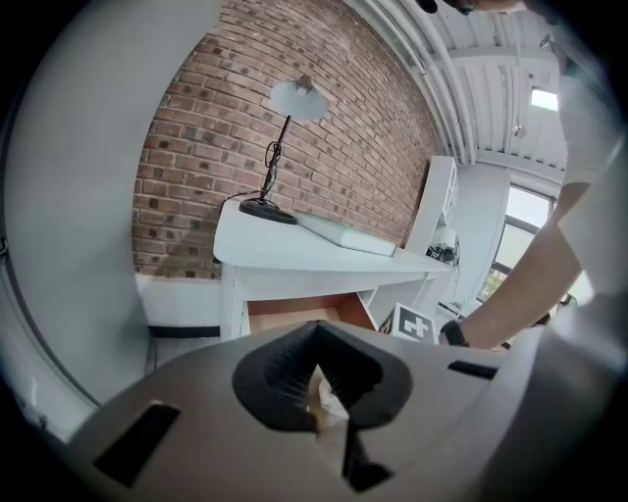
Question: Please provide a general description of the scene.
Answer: The photo is a wide-angle indoor view of a white desk with an open drawer, set in front of a wall with exposed masonry. A lamp and a flat, pale item rest on the desk, and a person's arm reaches in from the right. Part of the gripper fills the foreground, and windows are visible in the background.

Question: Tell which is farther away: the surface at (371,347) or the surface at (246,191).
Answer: the surface at (246,191)

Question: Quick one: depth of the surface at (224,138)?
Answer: 45 centimetres

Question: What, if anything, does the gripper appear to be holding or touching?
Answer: A small, pale, crumpled-looking item is visible between the black jaws, although it is not clear whether they are gripping it.

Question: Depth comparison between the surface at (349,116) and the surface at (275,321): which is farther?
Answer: the surface at (349,116)

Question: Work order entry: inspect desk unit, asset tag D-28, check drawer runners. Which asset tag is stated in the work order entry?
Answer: The stated asset tag is D-28.

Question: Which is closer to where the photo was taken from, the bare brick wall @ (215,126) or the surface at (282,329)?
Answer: the surface at (282,329)

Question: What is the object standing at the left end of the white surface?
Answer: It is a desk lamp with a pale shade and a dark round base.

